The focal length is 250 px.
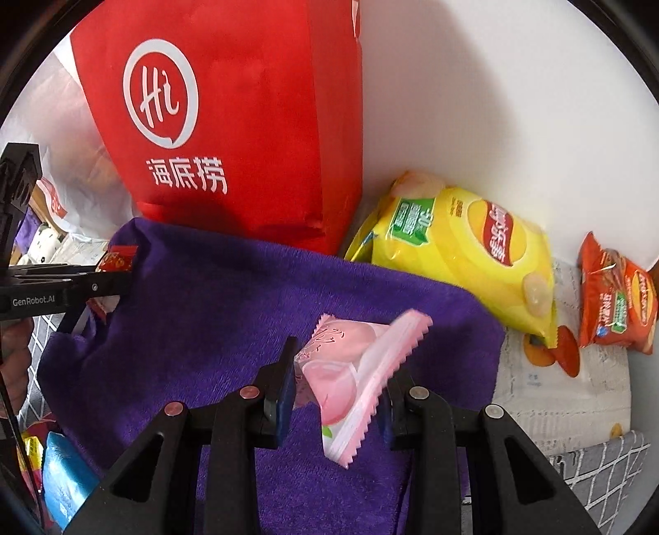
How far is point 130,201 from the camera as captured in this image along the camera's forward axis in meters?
0.219

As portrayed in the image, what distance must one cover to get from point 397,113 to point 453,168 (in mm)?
71

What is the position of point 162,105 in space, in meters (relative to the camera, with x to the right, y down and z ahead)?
(-0.108, -0.109, 0.102)

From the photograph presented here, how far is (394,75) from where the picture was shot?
14.5 cm

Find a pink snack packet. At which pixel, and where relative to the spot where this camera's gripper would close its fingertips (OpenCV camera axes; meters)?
(349, 371), offset (0.004, -0.005, -0.045)

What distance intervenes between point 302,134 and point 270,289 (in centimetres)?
11.5

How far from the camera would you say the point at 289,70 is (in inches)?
3.01

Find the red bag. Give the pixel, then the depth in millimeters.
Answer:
(230, 103), 96 millimeters

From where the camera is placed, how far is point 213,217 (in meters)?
0.176

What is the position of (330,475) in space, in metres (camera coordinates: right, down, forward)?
(-0.002, 0.109, 0.111)

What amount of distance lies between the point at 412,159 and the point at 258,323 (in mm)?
189

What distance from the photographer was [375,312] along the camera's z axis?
167 mm

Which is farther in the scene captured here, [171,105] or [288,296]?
[288,296]

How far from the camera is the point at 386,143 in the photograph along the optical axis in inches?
7.80

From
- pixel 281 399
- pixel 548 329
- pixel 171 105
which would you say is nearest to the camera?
pixel 281 399

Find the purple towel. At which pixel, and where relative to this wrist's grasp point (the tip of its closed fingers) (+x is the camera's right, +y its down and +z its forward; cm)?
(214,296), offset (-9.6, -2.4, 5.5)

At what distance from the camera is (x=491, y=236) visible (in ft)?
0.549

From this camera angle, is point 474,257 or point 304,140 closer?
point 304,140

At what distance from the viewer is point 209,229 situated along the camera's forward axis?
0.623ft

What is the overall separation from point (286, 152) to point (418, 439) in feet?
0.433
